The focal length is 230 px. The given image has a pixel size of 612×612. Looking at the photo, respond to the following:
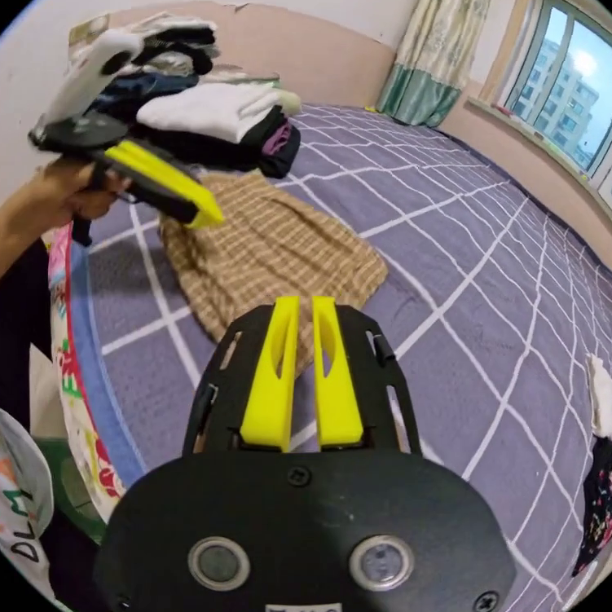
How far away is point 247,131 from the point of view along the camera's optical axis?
0.408m

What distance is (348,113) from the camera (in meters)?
1.090

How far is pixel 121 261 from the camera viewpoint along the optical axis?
0.287 meters

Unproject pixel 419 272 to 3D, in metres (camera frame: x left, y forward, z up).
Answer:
(-0.210, 0.390, 0.062)

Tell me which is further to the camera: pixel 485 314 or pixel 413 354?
pixel 485 314

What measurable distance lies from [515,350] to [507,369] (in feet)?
0.201

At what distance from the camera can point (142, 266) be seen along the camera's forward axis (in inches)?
11.44

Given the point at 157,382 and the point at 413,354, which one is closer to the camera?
the point at 157,382

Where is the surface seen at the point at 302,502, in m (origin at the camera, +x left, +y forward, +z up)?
(0.001, 0.040, -0.044)

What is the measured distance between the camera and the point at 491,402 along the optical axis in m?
0.273

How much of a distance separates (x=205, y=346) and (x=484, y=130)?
2.123 meters

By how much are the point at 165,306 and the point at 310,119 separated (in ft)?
3.463

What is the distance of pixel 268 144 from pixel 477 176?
1.177 meters

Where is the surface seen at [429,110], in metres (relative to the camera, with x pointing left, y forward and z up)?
(-0.916, 1.184, 1.477)

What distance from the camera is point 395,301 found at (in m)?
0.343

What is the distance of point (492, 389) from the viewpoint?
11.26 inches

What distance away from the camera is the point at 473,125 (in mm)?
1101

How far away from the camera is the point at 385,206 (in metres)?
0.488

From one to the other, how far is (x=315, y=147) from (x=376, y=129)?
2.120ft

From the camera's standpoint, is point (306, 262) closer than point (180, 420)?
No

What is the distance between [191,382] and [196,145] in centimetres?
50.6

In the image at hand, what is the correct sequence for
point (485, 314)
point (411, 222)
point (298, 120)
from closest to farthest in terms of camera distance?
1. point (485, 314)
2. point (411, 222)
3. point (298, 120)

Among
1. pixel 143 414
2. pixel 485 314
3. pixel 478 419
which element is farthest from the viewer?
pixel 485 314
